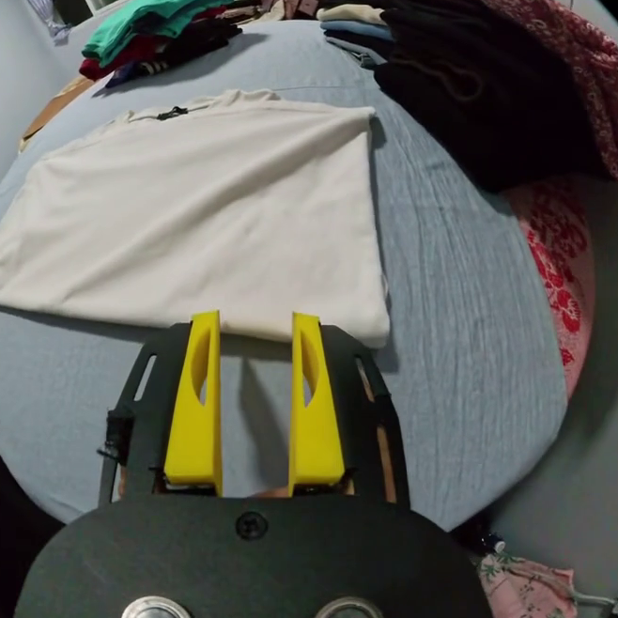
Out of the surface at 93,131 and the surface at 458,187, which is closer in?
the surface at 458,187
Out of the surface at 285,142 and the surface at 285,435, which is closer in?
the surface at 285,435
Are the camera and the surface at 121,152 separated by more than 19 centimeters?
yes
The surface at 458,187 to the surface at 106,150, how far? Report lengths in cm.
about 54.0 centimeters
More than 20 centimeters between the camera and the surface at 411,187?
yes
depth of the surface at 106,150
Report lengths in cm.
about 31.5 centimeters
